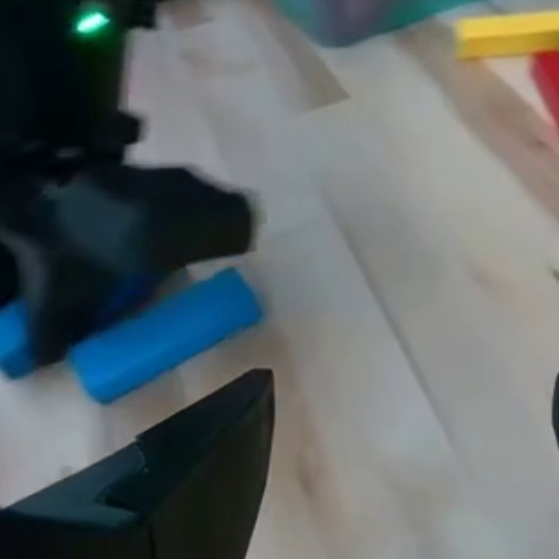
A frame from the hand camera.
Question: At a constant speed, which of the long blue oblong block @ (197, 320) or the yellow oblong block @ (493, 36) would the camera reach later if heading straight for it?
Answer: The yellow oblong block

Question: If this photo were rotated 90 degrees counterclockwise, would the yellow oblong block @ (493, 36) end up below or above the long blue oblong block @ (197, 320)?
Answer: Above

Question: Suppose we store range-from-camera for the long blue oblong block @ (197, 320) and the yellow oblong block @ (493, 36). Which gets the minimum of the two ranges, the yellow oblong block @ (493, 36) or the long blue oblong block @ (197, 320)?
Answer: The long blue oblong block

Question: Suppose the frame were flipped horizontally; would the yellow oblong block @ (493, 36) then be leftward of the long blue oblong block @ (197, 320)?
Answer: Yes

